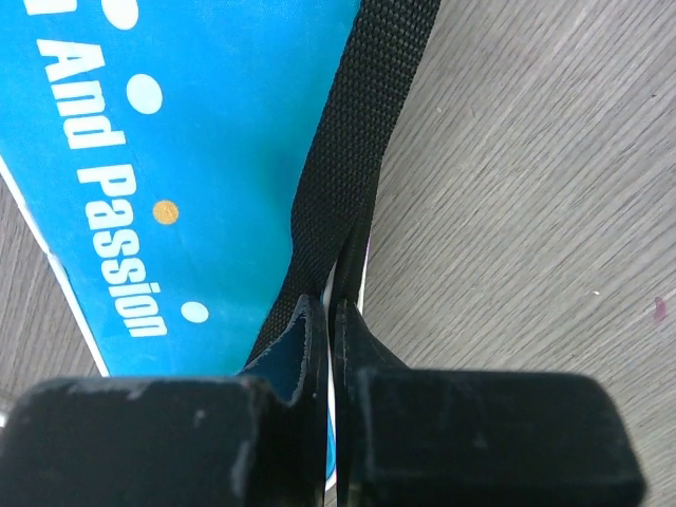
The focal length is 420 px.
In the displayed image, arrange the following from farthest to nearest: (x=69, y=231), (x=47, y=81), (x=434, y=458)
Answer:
1. (x=69, y=231)
2. (x=47, y=81)
3. (x=434, y=458)

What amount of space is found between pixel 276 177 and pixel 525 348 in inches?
4.43

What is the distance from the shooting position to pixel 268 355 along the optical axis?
9.1 centimetres

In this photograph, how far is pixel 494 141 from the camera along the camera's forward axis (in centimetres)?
12.8

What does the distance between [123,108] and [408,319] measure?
0.411 ft

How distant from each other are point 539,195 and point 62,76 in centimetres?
16.1

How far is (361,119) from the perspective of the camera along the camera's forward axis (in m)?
0.13

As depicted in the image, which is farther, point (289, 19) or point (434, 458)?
point (289, 19)

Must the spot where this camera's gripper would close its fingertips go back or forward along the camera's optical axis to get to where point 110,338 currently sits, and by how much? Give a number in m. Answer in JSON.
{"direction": "forward", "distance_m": 0.037}

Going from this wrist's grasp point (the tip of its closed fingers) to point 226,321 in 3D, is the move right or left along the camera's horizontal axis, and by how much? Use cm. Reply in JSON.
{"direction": "left", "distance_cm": 4.4}

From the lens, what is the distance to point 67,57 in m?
0.13

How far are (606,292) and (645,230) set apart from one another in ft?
0.08

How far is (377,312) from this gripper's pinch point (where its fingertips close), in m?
0.02

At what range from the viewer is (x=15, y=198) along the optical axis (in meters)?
0.16

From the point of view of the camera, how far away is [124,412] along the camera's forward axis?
3.2 centimetres

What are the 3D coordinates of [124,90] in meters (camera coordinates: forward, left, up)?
(0.135, 0.071, 0.054)

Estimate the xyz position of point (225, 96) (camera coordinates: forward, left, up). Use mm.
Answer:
(132, 36, 51)

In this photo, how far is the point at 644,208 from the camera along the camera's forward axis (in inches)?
5.09

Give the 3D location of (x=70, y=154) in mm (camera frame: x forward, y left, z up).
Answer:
(147, 96, 36)

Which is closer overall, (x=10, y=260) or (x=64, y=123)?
(x=64, y=123)

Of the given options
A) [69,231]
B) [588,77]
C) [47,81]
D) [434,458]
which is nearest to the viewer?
[434,458]

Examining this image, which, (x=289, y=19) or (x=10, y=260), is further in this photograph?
(x=10, y=260)

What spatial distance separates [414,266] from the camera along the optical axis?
15.0cm

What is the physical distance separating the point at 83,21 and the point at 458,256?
14.2 centimetres

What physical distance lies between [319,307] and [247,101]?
69 mm

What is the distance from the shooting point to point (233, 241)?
156 mm

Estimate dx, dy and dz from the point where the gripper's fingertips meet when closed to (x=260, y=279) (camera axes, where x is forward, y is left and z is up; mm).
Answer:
(13, 27, 9)
